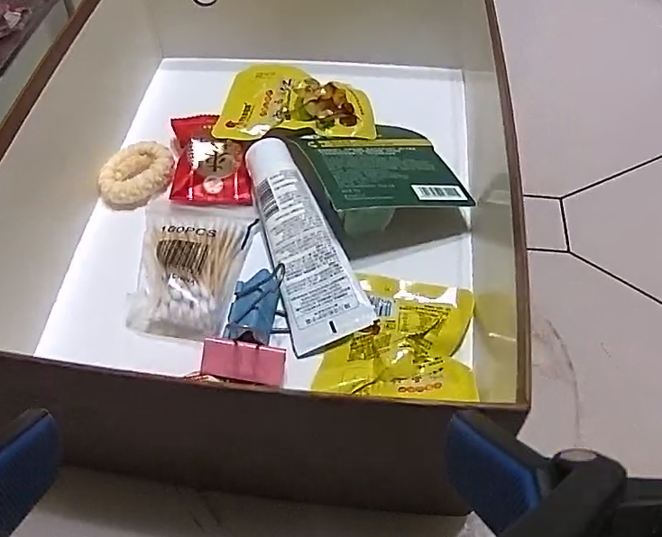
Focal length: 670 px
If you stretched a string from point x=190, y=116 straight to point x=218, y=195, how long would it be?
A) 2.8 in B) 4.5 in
A
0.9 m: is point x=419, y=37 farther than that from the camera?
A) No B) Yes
A
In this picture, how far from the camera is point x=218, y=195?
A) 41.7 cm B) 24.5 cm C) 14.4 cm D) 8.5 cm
A
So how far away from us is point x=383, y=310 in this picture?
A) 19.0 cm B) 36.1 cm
B
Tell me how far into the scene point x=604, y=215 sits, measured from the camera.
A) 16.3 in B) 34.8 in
A
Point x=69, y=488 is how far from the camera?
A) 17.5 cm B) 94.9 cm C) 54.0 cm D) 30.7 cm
D
